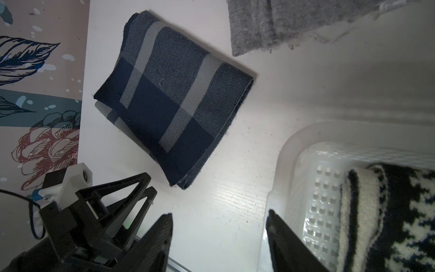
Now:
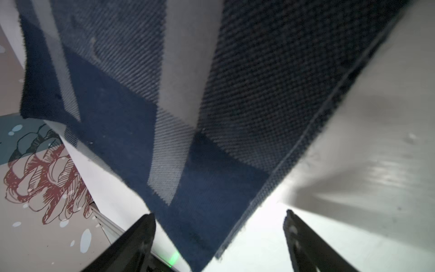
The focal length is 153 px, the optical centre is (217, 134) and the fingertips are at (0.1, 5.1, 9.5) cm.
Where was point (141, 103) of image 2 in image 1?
[172, 104]
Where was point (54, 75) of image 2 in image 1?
[125, 84]
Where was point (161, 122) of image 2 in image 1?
[178, 113]
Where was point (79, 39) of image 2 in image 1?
[155, 76]
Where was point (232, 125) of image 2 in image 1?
[205, 115]
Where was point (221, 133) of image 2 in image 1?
[200, 118]
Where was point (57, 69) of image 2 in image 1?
[129, 82]
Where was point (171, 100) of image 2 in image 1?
[186, 105]
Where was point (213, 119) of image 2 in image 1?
[199, 113]
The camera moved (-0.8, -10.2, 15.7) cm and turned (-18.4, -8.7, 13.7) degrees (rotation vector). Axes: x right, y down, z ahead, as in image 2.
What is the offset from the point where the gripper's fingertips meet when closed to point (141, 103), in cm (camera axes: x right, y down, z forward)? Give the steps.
In image 1: (172, 104)
Lens distortion: small
Without the rotation = (172, 104) rotated by (18.4, 8.7, -13.7) degrees = (180, 61)
Disparity in y = 61 − 103 = -42 px
Pixels from centre = 61 − 134 = -73 px
Depth = (focal length × move down − pixels from centre × move ahead) ÷ disparity = (153 × (-10.2) − (-73) × 15.7) ÷ (-42) = (-1560.6 − (-1146.1)) ÷ (-42) = -414.5 ÷ (-42) = 9.9 cm
Right of the camera ≈ -5.0 cm
Down from the camera ≈ -1.8 cm
From the fingertips = (right, down, depth) − fingertips = (-5.0, -1.8, 9.9) − (0.1, 5.1, 9.5) = (-5.1, -6.9, 0.4) cm
Between the fingers? no
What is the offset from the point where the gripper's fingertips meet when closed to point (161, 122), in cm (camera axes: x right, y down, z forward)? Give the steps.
In image 1: (178, 113)
Lens distortion: small
Without the rotation = (178, 113) rotated by (18.4, 8.7, -13.7) degrees = (189, 69)
Disparity in y = 69 − 122 = -53 px
Pixels from centre = 69 − 134 = -65 px
Depth = (focal length × move down − pixels from centre × move ahead) ÷ disparity = (153 × (-10.2) − (-65) × 15.7) ÷ (-53) = (-1560.6 − (-1020.5)) ÷ (-53) = -540.1 ÷ (-53) = 10.2 cm
Right of the camera = (x − centre x) × depth ÷ focal length = (161 − 217) × 10.2 ÷ 153 = -3.7 cm
Down from the camera = (y − centre y) × depth ÷ focal length = (122 − 134) × 10.2 ÷ 153 = -0.8 cm
From the fingertips = (right, down, depth) − fingertips = (-3.7, -0.8, 10.2) − (0.1, 5.1, 9.5) = (-3.8, -5.9, 0.7) cm
Between the fingers? no
